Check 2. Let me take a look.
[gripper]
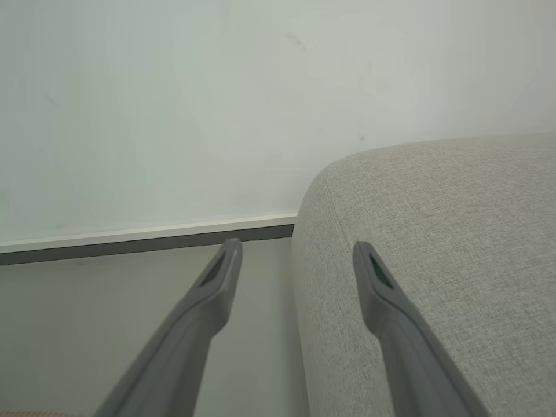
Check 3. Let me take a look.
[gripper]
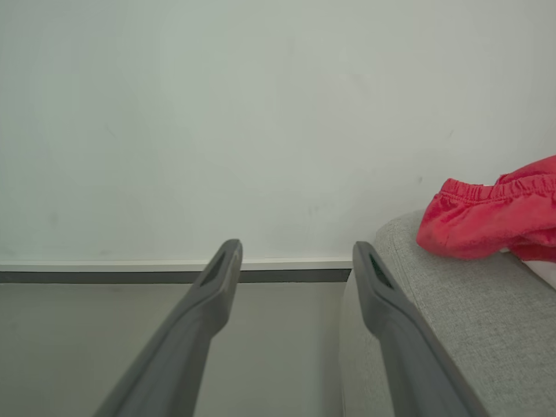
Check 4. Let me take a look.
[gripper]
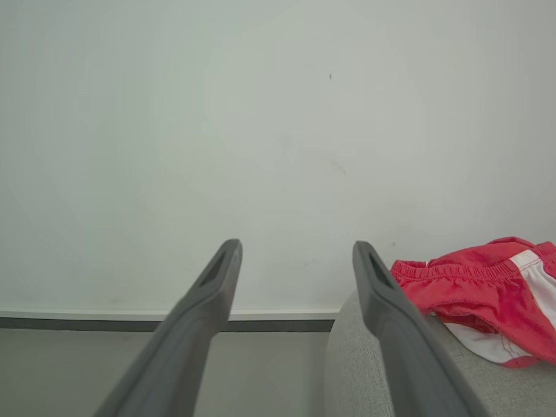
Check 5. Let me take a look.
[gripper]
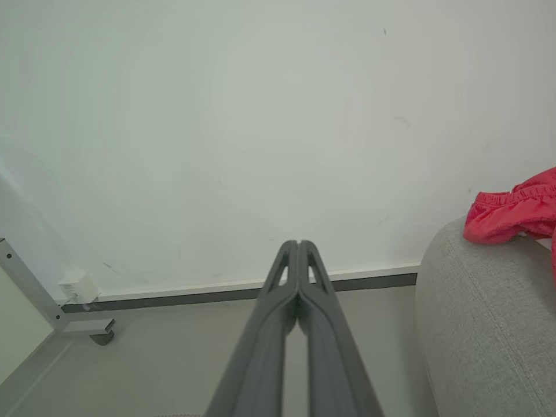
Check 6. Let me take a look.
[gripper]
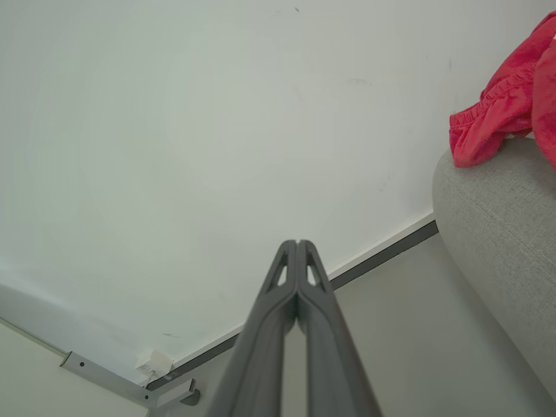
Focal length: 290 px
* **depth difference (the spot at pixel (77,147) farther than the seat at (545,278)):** 452 millimetres
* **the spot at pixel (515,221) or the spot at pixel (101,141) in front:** the spot at pixel (515,221)
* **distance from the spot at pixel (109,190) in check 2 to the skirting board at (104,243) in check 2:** 149 millimetres
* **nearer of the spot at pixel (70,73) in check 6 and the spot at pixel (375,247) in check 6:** the spot at pixel (70,73) in check 6
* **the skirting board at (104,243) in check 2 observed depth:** 683 millimetres
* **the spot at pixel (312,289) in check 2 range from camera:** 251 millimetres
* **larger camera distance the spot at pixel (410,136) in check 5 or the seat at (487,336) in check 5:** the spot at pixel (410,136) in check 5
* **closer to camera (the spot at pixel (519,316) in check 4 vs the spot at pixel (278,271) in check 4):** the spot at pixel (519,316) in check 4
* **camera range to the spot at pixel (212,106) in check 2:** 526 millimetres
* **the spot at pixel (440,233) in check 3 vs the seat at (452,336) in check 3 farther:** the spot at pixel (440,233) in check 3
